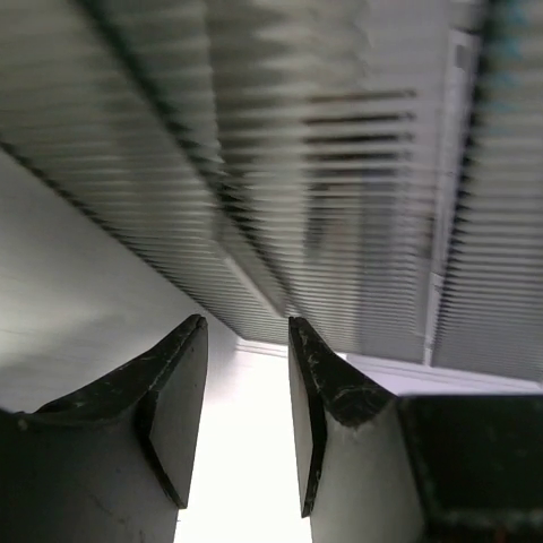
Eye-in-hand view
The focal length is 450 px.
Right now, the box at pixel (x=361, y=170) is eight centimetres from the gripper tips.
